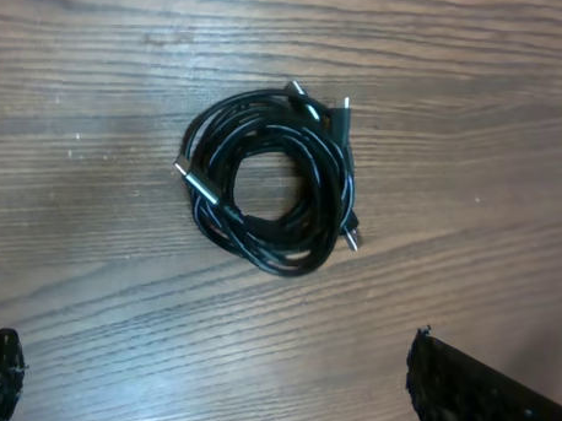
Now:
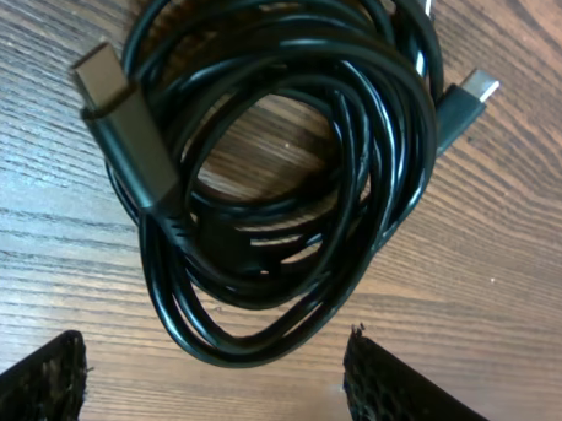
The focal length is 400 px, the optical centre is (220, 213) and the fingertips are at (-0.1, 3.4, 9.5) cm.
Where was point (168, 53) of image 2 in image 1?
[204, 153]
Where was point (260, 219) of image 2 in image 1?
[291, 223]
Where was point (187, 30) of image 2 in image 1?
[207, 142]
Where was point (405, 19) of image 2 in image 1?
[294, 98]
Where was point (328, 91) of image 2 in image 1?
[276, 142]
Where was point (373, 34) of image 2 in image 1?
[281, 113]
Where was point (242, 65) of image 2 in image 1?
[229, 143]
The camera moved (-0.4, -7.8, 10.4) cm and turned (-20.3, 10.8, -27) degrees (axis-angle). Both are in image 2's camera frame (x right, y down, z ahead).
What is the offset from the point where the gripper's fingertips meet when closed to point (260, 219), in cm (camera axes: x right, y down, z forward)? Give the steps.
In image 1: (291, 223)
Lens distortion: small
Without the rotation = (291, 223) rotated by (20.3, -10.8, 27) degrees = (240, 97)
Parallax in y = 97 - 219 = -122 px
Pixels from centre = 97 - 213 = -116 px
Depth = (focal length * move down - pixels from centre * move ahead) / parallax = (400 * (-7.8) - (-116) * 10.4) / (-122) = (-3120 - (-1206.4)) / (-122) = -1913.6 / (-122) = 15.7 cm
Right of the camera = (x - centre x) * depth / focal length = (260 - 220) * 15.7 / 400 = 1.6 cm
Down from the camera = (y - centre y) * depth / focal length = (219 - 213) * 15.7 / 400 = 0.2 cm
Offset = (right, down, depth) - fingertips = (1.6, 0.2, 15.7) - (-0.1, 3.4, 9.5) = (1.7, -3.2, 6.2) cm
Between the fingers? no
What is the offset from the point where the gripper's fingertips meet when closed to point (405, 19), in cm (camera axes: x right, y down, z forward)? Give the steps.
In image 1: (294, 98)
Lens distortion: small
Without the rotation = (294, 98) rotated by (20.3, -10.8, 27) degrees = (311, -30)
Parallax in x = 311 - 405 = -94 px
Pixels from centre = 311 - 220 = 91 px
Depth = (focal length * move right - pixels from centre * move ahead) / parallax = (400 * (-0.4) - 91 * 10.4) / (-94) = (-160 - 946.4) / (-94) = -1106.4 / (-94) = 11.8 cm
Right of the camera = (x - centre x) * depth / focal length = (405 - 220) * 11.8 / 400 = 5.5 cm
Down from the camera = (y - centre y) * depth / focal length = (19 - 213) * 11.8 / 400 = -5.7 cm
Offset = (right, down, depth) - fingertips = (5.5, -5.7, 11.8) - (-0.1, 3.4, 9.5) = (5.6, -9.1, 2.3) cm
Between the fingers? no
